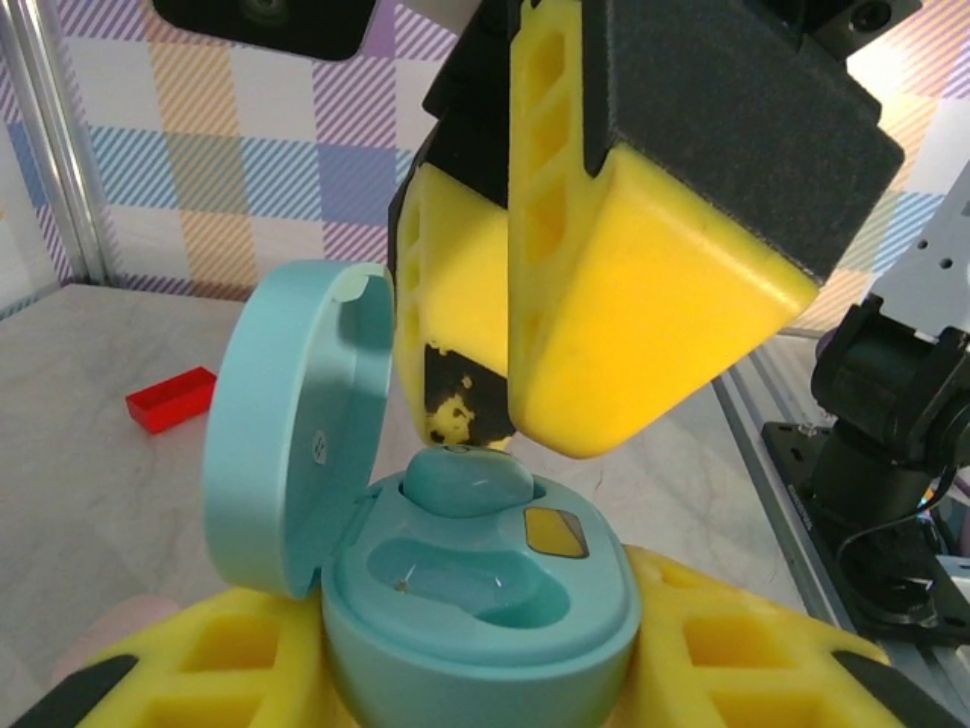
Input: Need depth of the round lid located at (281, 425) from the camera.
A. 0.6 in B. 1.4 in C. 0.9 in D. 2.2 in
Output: D.
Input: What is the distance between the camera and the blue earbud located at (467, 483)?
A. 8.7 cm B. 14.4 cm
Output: A.
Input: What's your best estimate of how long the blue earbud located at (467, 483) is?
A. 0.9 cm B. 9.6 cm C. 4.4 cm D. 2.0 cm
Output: D.
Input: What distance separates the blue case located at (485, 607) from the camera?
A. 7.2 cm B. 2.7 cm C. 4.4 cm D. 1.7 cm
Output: A.
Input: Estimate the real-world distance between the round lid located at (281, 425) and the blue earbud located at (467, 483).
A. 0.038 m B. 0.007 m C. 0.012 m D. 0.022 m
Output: A.
